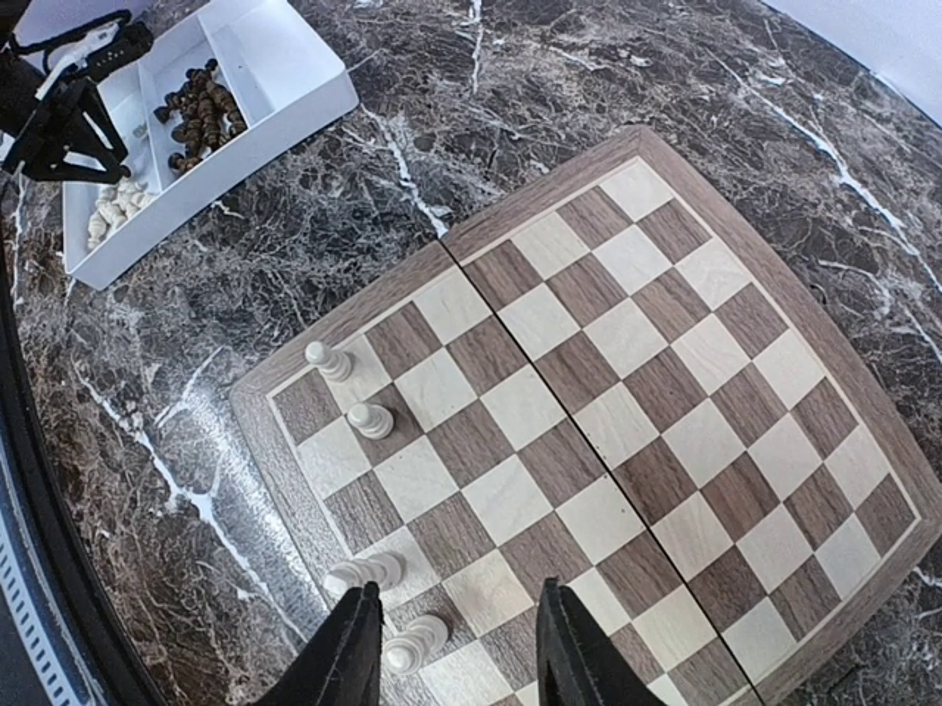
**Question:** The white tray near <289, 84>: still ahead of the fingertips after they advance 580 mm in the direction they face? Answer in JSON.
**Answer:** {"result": false}

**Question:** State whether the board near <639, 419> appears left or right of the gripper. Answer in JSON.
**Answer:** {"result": "right"}

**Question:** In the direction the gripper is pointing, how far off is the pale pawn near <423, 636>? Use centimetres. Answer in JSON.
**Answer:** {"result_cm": 6.4}

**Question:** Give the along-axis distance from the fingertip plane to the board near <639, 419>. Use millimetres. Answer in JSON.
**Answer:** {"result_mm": 119}

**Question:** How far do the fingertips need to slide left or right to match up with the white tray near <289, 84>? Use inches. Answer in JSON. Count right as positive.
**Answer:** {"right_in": -5.6}

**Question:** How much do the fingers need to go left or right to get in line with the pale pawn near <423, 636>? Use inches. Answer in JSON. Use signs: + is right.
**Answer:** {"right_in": -0.6}

